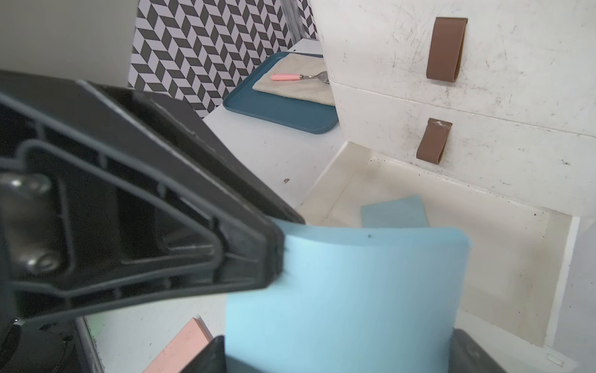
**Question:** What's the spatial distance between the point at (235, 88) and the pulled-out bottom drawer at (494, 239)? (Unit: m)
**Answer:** 0.560 meters

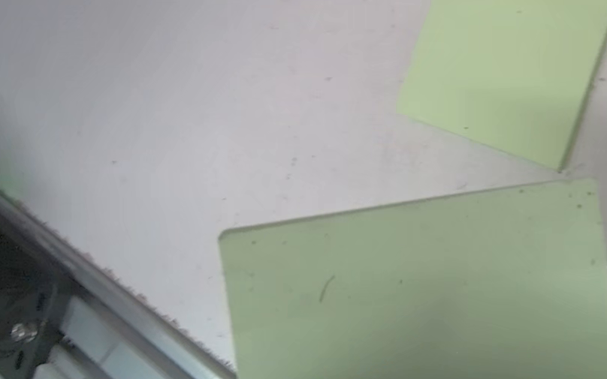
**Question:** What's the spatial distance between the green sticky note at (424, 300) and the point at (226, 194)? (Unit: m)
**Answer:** 0.183 meters

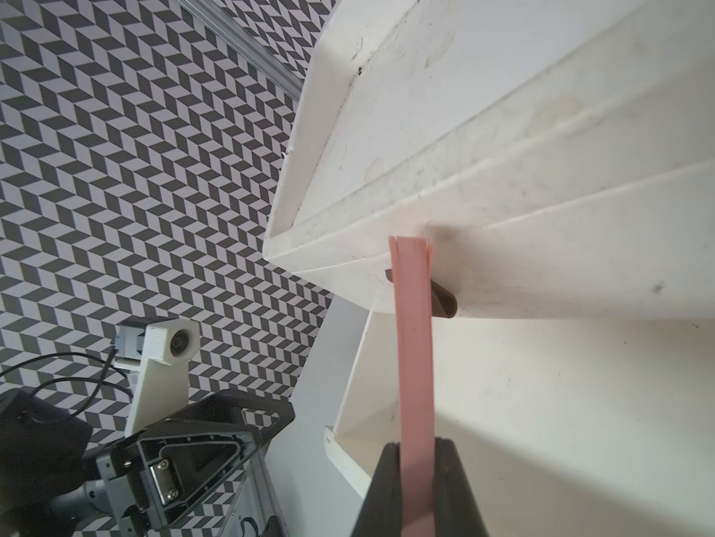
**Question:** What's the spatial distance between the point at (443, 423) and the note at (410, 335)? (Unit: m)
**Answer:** 0.195 meters

